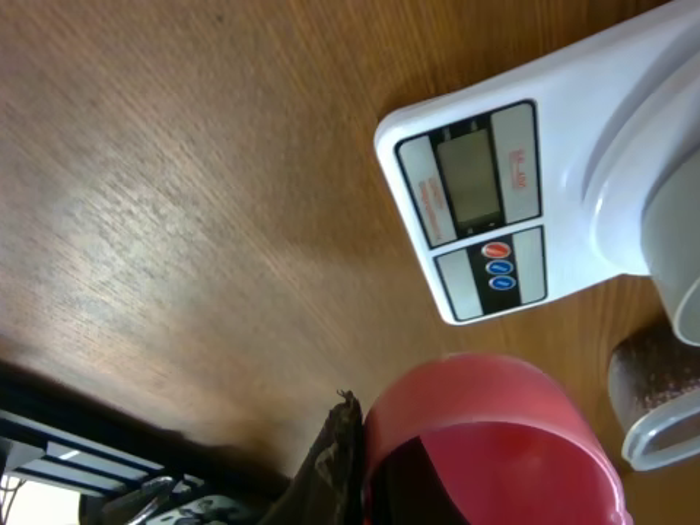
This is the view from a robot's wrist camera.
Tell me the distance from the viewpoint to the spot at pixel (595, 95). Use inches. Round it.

7 inches

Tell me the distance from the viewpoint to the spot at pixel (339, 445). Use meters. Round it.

0.07 meters

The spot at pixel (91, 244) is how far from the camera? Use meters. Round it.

0.21 meters

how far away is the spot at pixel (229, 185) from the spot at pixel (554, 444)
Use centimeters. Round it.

16 centimeters

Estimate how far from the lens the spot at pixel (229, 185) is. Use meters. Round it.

0.20 meters

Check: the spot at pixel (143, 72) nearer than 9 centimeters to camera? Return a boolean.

false

